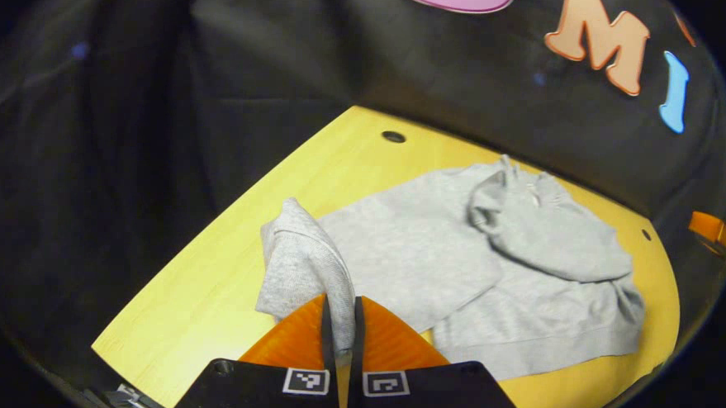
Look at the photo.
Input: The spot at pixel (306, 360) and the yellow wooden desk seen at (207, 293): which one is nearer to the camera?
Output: spot at pixel (306, 360)
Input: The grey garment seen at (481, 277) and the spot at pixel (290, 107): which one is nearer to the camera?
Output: grey garment seen at (481, 277)
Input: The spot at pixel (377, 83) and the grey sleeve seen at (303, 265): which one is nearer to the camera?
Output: grey sleeve seen at (303, 265)
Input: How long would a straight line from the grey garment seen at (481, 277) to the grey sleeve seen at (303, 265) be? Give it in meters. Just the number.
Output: 0.207
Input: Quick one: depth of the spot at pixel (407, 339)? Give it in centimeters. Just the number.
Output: 9.6
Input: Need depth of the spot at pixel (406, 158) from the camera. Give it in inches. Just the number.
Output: 18.4
